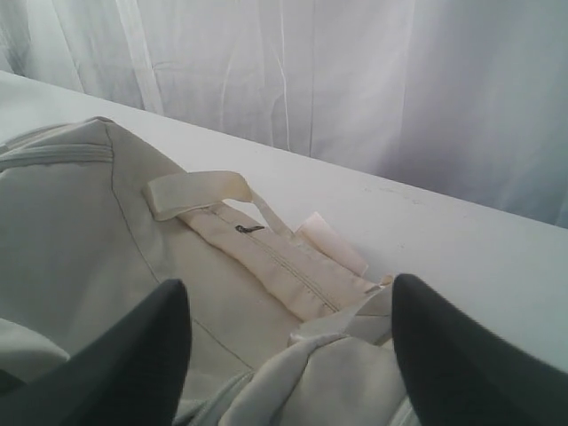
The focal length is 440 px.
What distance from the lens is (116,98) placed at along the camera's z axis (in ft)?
3.449

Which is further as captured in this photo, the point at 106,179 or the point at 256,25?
the point at 256,25

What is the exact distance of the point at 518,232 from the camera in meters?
0.620

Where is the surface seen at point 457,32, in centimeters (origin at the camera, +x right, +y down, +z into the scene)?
(23.4, -21.7, 59.3)

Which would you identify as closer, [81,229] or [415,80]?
[81,229]

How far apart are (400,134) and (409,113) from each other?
4.2 centimetres

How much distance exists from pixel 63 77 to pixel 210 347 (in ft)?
3.194

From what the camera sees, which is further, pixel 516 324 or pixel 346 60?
pixel 346 60

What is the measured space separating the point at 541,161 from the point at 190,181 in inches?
19.80

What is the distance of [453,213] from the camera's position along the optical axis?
2.153ft

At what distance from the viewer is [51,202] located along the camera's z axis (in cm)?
38.1

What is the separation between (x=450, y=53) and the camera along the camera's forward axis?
2.015 feet

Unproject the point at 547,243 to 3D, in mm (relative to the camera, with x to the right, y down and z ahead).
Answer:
(359, 68, 601)

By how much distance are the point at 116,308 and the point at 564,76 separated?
0.591 meters

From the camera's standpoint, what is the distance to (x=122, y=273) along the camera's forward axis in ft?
1.369

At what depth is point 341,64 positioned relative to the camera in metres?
0.710

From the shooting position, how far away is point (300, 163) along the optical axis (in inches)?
28.46

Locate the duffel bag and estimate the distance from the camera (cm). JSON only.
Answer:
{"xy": [72, 223], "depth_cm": 39.4}
